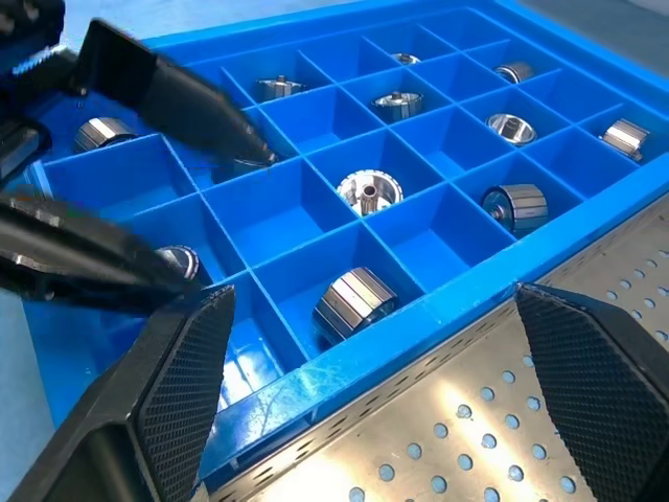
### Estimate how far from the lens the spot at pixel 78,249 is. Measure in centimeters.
The depth is 10.6 centimeters.

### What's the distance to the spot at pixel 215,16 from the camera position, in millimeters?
I'd say 391 millimeters.

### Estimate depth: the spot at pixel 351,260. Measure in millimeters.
About 213 millimeters from the camera.

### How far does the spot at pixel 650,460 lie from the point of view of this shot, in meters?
The camera is 0.064 meters from the spot at pixel 650,460.

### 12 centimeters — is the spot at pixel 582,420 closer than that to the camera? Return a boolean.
true

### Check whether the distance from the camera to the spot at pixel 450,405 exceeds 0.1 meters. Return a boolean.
true

